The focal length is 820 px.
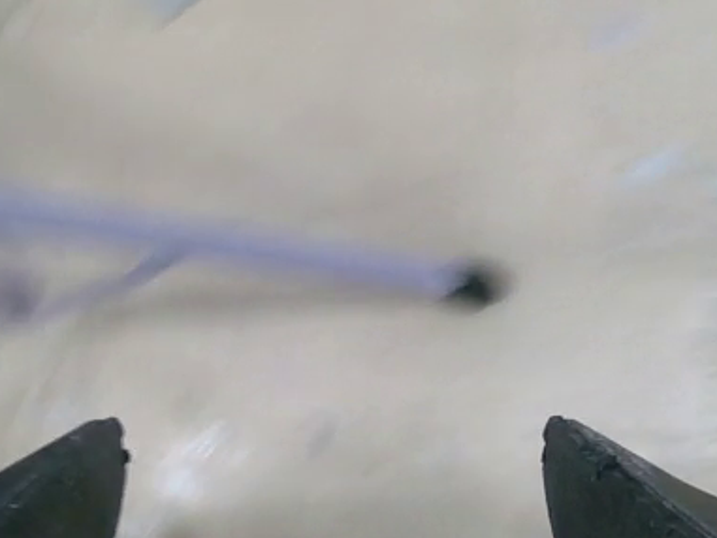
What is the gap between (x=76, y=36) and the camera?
0.476m

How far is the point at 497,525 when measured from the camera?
0.352m

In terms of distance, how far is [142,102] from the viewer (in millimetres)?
453

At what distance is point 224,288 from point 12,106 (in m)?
0.180

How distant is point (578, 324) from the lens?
366mm

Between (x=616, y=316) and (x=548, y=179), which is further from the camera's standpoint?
(x=548, y=179)

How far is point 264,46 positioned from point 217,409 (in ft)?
0.633

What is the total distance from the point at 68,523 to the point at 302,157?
321 millimetres

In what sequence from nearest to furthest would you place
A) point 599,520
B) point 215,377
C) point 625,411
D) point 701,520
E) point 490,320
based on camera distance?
point 701,520 < point 599,520 < point 625,411 < point 490,320 < point 215,377

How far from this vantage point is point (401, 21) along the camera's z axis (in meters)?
0.426

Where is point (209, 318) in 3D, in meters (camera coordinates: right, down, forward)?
(-0.075, 0.026, 0.411)

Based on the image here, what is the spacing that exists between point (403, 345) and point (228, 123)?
0.503 feet

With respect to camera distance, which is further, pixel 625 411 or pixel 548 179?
pixel 548 179

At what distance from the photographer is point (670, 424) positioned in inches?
13.62

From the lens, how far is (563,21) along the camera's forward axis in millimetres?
404

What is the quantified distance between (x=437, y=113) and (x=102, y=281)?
0.638 feet

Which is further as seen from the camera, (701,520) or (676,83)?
(676,83)

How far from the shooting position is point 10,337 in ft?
1.437

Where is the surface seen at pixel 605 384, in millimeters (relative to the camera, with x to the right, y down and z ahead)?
(107, 51, 357)

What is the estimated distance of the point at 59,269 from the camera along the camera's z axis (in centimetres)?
44.1

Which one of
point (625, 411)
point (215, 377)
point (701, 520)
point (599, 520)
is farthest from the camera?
point (215, 377)

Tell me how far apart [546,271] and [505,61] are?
10.7 centimetres

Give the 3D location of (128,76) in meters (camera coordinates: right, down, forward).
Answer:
(-0.128, -0.106, 0.460)
